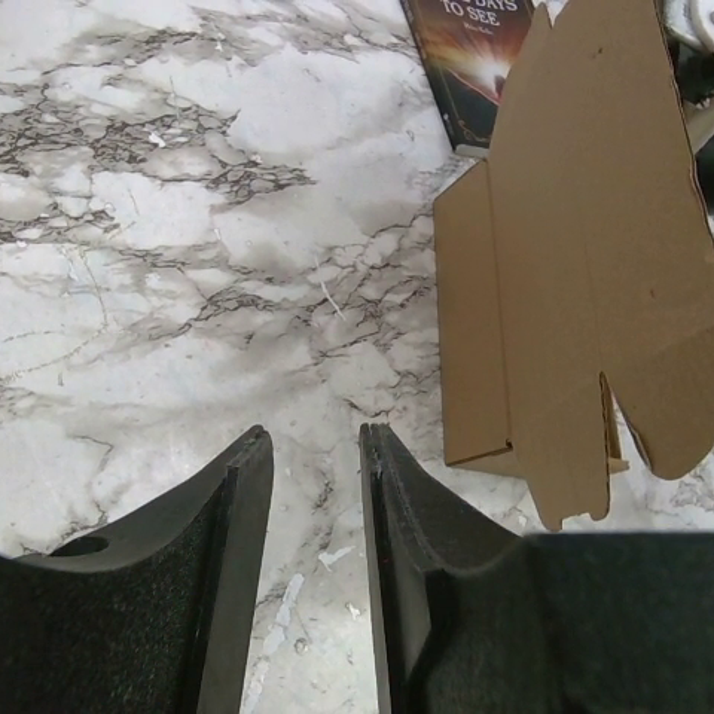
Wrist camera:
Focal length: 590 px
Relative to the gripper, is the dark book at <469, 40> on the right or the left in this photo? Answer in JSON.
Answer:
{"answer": "right"}
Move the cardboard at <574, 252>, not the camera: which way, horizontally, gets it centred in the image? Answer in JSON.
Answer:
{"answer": "left"}
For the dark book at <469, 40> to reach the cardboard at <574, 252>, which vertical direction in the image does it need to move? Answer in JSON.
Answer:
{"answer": "down"}
